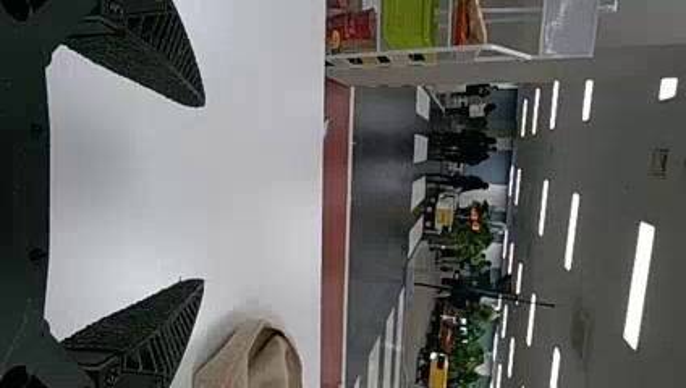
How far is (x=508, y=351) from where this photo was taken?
8751 millimetres

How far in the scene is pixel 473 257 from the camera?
8707 mm

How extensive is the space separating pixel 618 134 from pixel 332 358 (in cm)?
430.1

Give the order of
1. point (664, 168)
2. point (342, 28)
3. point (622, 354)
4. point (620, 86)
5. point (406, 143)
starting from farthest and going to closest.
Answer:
point (406, 143), point (620, 86), point (622, 354), point (664, 168), point (342, 28)

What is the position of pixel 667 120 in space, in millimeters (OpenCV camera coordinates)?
(3021, -673, 3234)

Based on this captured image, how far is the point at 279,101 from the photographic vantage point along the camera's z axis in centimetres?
42.7

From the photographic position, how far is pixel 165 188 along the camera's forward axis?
27.8cm

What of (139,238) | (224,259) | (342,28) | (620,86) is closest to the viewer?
(139,238)

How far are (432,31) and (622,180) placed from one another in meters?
3.977

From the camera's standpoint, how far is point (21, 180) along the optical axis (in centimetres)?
8.6

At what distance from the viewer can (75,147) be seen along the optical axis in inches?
8.32

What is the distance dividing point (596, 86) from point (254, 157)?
6.389 metres

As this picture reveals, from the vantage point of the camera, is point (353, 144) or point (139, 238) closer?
point (139, 238)

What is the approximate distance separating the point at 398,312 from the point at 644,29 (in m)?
5.379

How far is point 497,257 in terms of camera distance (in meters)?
9.814

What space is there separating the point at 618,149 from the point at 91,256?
539.5 centimetres

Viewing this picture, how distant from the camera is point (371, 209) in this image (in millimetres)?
4000

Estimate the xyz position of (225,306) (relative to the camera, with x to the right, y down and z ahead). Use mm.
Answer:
(-121, 118, 360)

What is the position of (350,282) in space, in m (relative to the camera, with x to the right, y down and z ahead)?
(0.069, 0.884, 3.456)

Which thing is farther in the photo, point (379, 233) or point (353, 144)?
point (379, 233)

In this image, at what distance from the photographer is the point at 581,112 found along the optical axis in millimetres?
5794

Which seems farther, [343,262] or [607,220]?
[607,220]

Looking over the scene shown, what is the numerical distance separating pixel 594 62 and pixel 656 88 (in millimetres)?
2347
